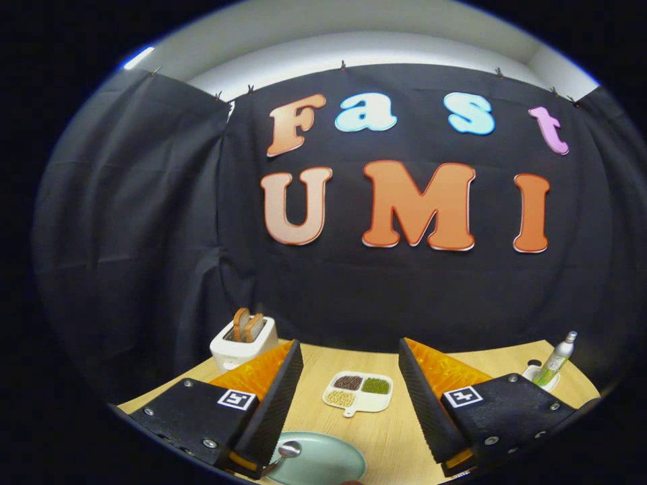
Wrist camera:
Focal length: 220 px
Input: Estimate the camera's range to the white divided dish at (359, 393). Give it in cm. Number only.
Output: 41.3
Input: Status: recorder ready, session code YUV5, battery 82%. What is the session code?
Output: YUV5
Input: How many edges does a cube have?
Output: Twelve edges
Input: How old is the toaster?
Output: The photo can't show how old the toaster is.
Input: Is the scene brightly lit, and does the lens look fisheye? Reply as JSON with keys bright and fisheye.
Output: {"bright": true, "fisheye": true}
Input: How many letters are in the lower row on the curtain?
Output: There are three letters in the lower row.
